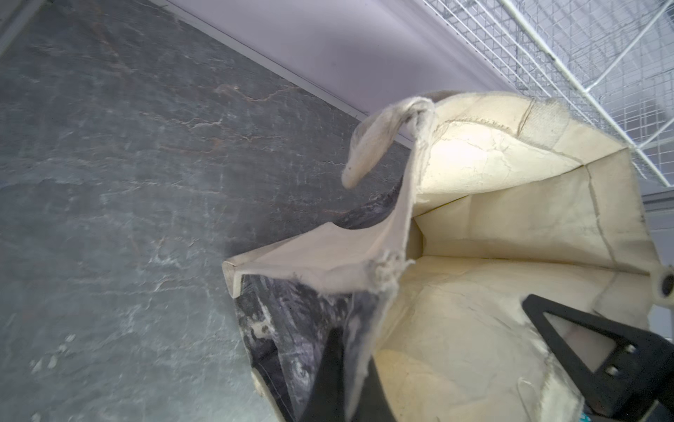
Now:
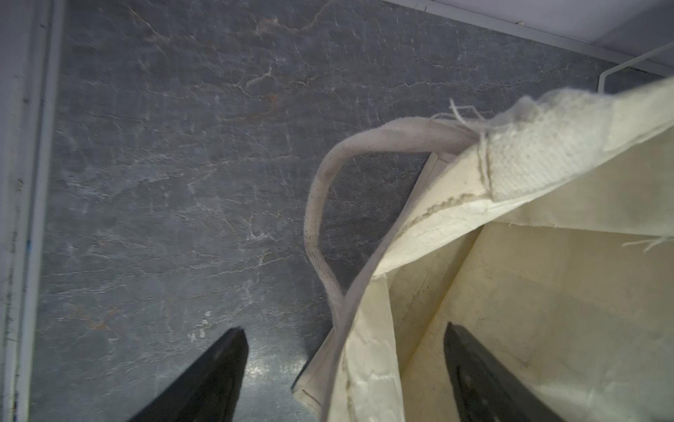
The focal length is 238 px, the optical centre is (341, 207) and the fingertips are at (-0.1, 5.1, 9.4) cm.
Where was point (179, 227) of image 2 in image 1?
[73, 234]
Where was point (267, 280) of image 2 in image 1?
[159, 308]
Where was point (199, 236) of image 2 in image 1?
[95, 248]
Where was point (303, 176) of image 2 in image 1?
[227, 213]
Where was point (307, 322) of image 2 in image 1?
[191, 362]
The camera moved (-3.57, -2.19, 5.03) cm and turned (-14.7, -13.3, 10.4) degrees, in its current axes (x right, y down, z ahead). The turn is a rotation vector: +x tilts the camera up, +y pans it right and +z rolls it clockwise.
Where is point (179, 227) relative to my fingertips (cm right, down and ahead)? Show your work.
Match in image 1: (73, 234)
Lens distortion: small
With the camera's turn undone = (73, 234) rotated by (14.7, 13.3, -10.4) degrees = (179, 208)
Disparity in y = 208 - 227 = -19 px
Pixels from centre = 208 - 207 = 1 px
Depth = (focal length * move down - pixels from centre * move ahead) / disparity = (238 * (-2.19) - 1 * 5.03) / (-19) = (-521.22 - 5.03) / (-19) = -526.25 / (-19) = 27.7 cm
Right of the camera: about -19.0 cm
Down from the camera: about 2.1 cm
Offset = (right, down, depth) - fingertips = (-19.0, 2.1, 27.7) - (-0.1, 5.1, 9.4) = (-18.9, -3.0, 18.3) cm
Between the fingers? no
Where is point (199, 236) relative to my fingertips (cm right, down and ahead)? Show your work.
Match in image 1: (95, 248)
Lens distortion: small
With the camera's turn undone = (95, 248) rotated by (14.7, 13.3, -10.4) degrees = (197, 216)
Disparity in y = 216 - 236 = -20 px
Pixels from centre = 216 - 207 = 9 px
Depth = (focal length * move down - pixels from centre * move ahead) / disparity = (238 * (-2.19) - 9 * 5.03) / (-20) = (-521.22 - 45.27) / (-20) = -566.49 / (-20) = 28.3 cm
Right of the camera: about -16.9 cm
Down from the camera: about 3.2 cm
Offset = (right, down, depth) - fingertips = (-16.9, 3.2, 28.3) - (-0.1, 5.1, 9.4) = (-16.8, -1.9, 18.9) cm
Between the fingers? no
